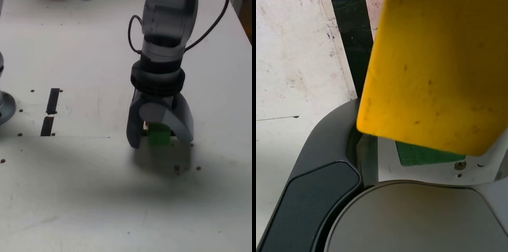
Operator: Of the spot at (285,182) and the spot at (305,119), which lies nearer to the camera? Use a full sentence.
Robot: Checking the spot at (285,182) against the spot at (305,119), the one with less depth is the spot at (305,119).
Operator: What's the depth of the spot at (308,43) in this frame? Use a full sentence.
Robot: The distance from the camera to the spot at (308,43) is 4.8 in.
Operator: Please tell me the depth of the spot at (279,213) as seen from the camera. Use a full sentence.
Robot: From the lens, the spot at (279,213) is about 2.4 in away.
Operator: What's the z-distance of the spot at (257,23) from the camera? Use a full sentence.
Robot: In camera coordinates, the spot at (257,23) has a depth of 4.5 in.
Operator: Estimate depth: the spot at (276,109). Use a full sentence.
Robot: Seen from the camera, the spot at (276,109) lies at a depth of 6.0 in.
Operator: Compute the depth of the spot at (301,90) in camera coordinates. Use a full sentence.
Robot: The camera sees the spot at (301,90) at a depth of 5.6 in.
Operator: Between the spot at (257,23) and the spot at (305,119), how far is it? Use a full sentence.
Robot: Taking depth into account, the spot at (305,119) and the spot at (257,23) are 2.8 in apart.
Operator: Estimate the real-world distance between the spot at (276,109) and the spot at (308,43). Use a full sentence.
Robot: The actual distance between the spot at (276,109) and the spot at (308,43) is close to 2.4 in.
